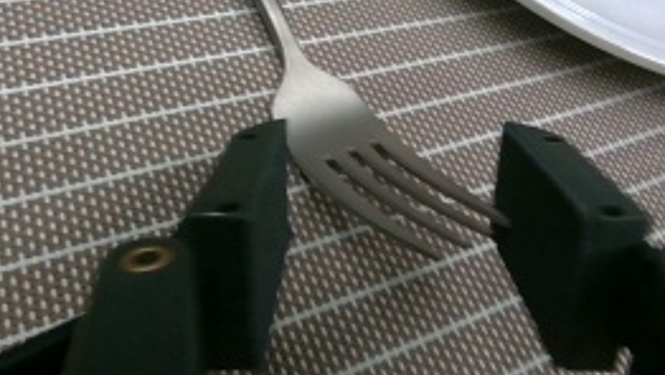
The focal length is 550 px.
(1) Guess how far the spot at pixel (501, 3) is from the lens.
Solution: about 162 mm
(2) Find the distance between the silver fork seen at (313, 100) and the camera.
Solution: about 115 mm
(3) At what distance from the camera does the striped placemat seen at (59, 36) appear?
Solution: about 123 mm
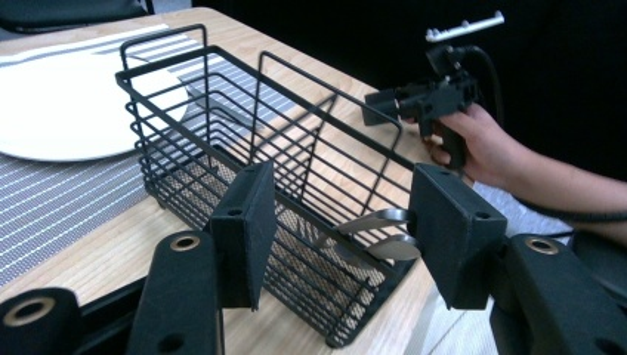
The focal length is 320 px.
(4) Guess how far the spot at pixel (402, 55) is from the lens.
Solution: about 1222 mm
(5) Find the distance between the spot at pixel (383, 39) and the camera.
Solution: about 1235 mm
(6) At what distance from the camera does the spot at pixel (343, 280) appear?
Solution: about 273 mm
